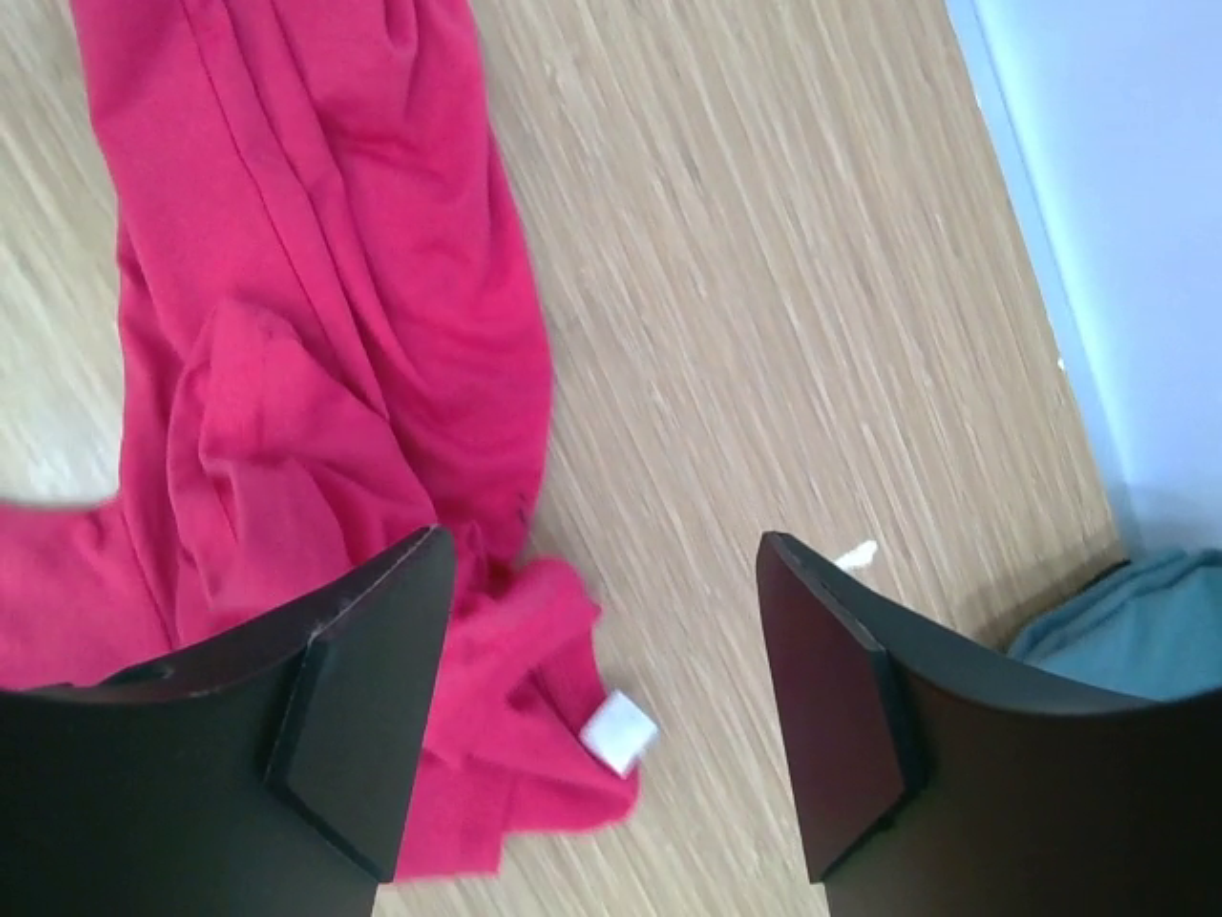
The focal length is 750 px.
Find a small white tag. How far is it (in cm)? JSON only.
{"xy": [617, 734], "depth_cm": 34.1}
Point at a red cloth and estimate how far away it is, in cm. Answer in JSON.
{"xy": [337, 362], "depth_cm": 30.1}
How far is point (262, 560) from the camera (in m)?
0.226
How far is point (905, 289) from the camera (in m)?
0.423
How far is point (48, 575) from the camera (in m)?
0.278
